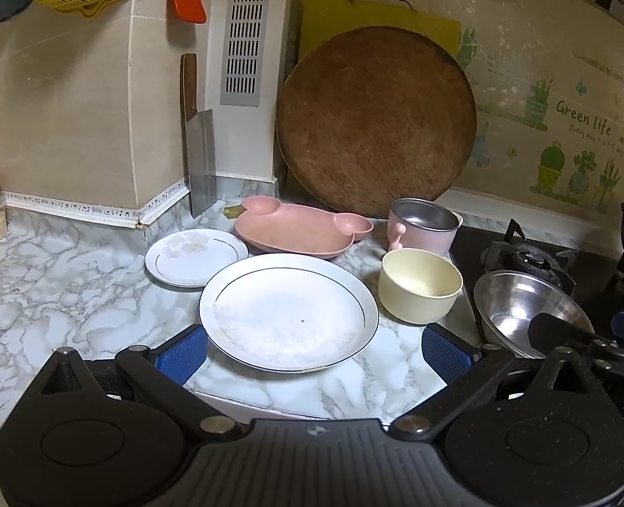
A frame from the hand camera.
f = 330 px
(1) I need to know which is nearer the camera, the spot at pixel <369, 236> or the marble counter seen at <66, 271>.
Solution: marble counter seen at <66, 271>
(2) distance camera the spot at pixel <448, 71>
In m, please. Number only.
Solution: 0.507
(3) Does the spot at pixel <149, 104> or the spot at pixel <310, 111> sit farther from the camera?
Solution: spot at pixel <310, 111>
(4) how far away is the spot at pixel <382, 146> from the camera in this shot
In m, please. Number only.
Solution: 0.606
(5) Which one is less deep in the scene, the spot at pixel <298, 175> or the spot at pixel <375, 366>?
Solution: spot at pixel <375, 366>
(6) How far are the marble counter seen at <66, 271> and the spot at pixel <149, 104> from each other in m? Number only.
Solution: 0.294
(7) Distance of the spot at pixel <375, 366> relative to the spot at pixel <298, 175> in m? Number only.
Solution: 0.418
